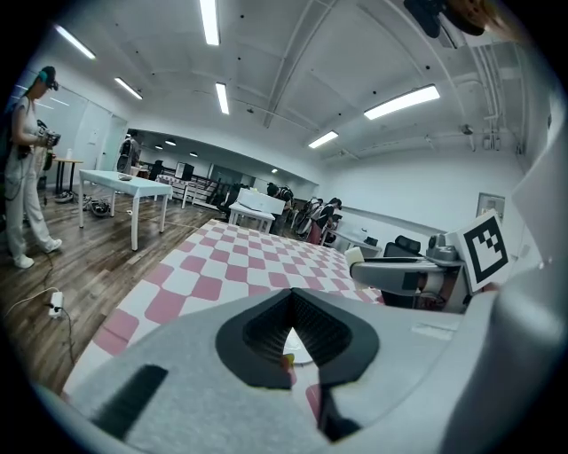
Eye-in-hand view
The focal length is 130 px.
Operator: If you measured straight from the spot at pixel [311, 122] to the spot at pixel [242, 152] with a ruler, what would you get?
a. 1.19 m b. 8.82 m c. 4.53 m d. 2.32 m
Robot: d
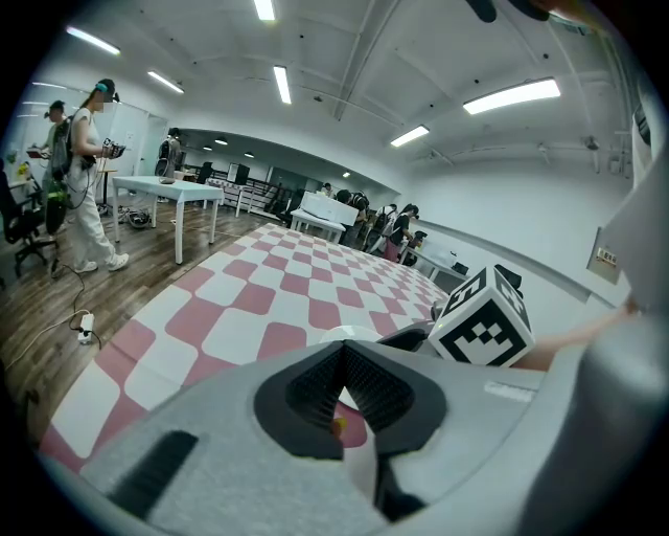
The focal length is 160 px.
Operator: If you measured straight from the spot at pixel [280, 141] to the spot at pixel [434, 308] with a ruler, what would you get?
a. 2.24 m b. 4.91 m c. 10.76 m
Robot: b
